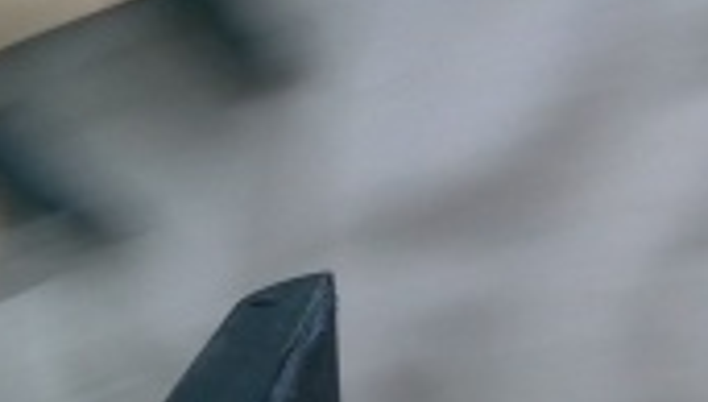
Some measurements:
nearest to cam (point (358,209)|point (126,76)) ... point (358,209)
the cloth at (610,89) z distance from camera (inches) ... 10.1
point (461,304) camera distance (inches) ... 8.5
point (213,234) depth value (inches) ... 9.7
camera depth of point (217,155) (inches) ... 10.3
